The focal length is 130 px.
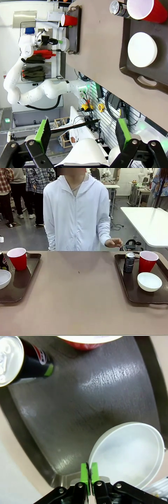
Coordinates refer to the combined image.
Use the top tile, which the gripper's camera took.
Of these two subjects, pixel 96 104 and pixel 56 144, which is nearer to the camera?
pixel 96 104

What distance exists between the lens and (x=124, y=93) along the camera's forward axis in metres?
0.540

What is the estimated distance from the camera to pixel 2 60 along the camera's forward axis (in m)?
3.640

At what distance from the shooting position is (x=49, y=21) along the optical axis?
3.687 metres

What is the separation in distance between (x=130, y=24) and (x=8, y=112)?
4.985m

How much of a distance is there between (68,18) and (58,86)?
564 mm

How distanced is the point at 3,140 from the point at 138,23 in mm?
4525

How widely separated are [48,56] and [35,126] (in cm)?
259.4

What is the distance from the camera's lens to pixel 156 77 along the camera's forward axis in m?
0.380

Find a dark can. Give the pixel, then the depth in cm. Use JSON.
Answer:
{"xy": [118, 8], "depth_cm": 37.7}

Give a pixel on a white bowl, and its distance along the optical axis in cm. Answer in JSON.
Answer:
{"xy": [142, 49], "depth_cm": 36.3}

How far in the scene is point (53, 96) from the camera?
105.5 cm

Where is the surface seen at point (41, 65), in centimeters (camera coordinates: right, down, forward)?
(-145.9, -65.6, 413.5)

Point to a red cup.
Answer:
(147,10)

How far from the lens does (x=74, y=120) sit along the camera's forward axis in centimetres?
134.8

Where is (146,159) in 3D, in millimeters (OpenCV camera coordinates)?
(57, 68, 91)

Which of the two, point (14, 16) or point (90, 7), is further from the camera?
point (14, 16)

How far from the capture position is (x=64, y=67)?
4107mm

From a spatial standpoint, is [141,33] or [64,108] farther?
[64,108]

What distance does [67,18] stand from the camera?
0.845 meters
